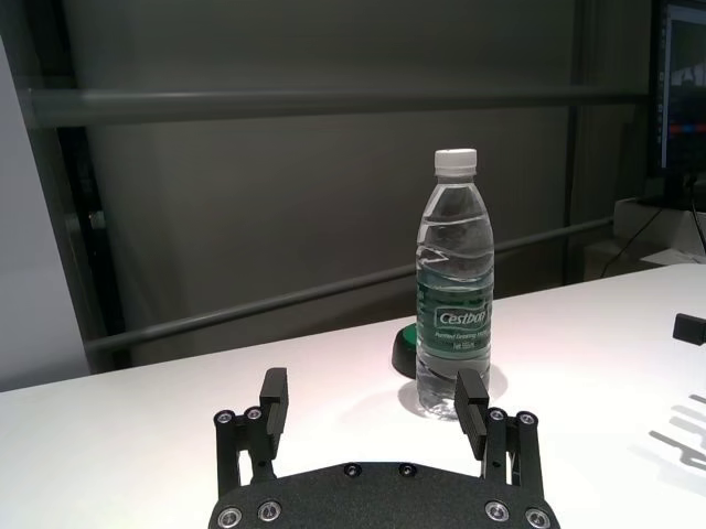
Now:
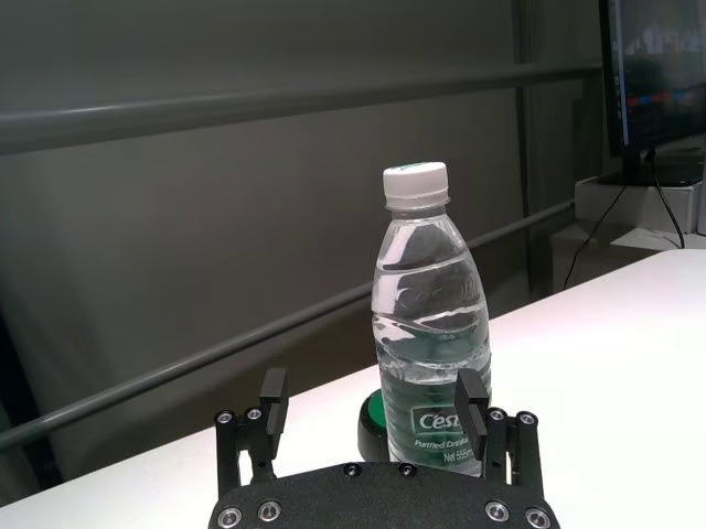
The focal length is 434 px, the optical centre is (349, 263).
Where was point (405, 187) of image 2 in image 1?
[448, 161]
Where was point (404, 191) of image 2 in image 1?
[447, 163]
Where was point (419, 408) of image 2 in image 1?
[441, 308]
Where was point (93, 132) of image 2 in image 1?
[212, 108]
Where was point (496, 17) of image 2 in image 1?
[559, 38]
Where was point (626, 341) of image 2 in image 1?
[618, 321]
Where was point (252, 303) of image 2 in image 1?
[306, 269]
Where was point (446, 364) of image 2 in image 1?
[465, 279]
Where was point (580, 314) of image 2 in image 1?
[586, 300]
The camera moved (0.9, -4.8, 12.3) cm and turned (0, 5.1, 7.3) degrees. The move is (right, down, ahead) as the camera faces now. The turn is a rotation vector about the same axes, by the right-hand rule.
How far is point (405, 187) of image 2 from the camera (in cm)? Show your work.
Match in image 1: (448, 161)
Lens distortion: small
With the camera's turn undone = (448, 161) rotated by (0, -5.1, -7.3) degrees = (395, 153)
Disparity in y = 153 - 187 = -34 px
Pixels from centre = 153 - 263 = -110 px
Depth = (focal length * move down - pixels from centre * move ahead) / disparity = (434 * (-4.8) - (-110) * 12.3) / (-34) = (-2083.2 - (-1353)) / (-34) = -730.2 / (-34) = 21.5 cm
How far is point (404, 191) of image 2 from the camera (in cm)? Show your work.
Match in image 1: (447, 163)
Lens distortion: small
With the camera's turn undone = (447, 163) rotated by (0, -5.1, -7.3) degrees = (394, 155)
Disparity in y = 155 - 191 = -36 px
Pixels from centre = 155 - 263 = -108 px
Depth = (focal length * move down - pixels from centre * move ahead) / disparity = (434 * (-4.8) - (-108) * 12.3) / (-36) = (-2083.2 - (-1328.4)) / (-36) = -754.8 / (-36) = 21.0 cm
